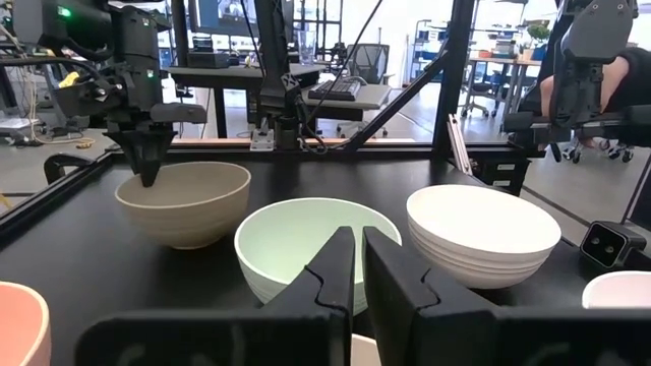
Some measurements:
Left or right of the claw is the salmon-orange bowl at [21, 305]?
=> left
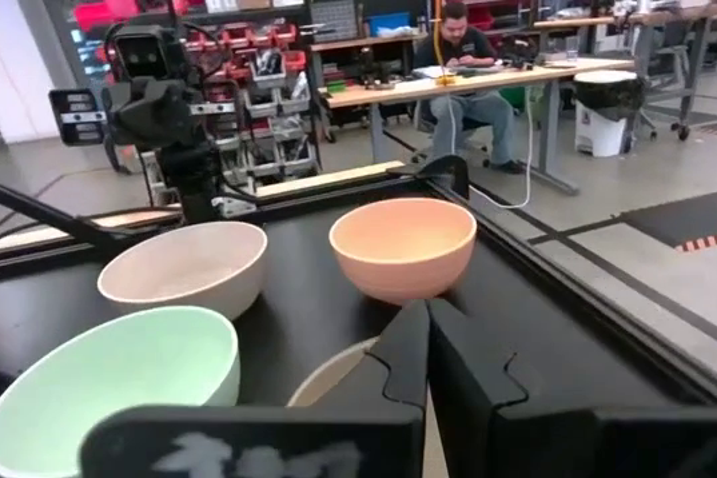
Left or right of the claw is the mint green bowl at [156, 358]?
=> left
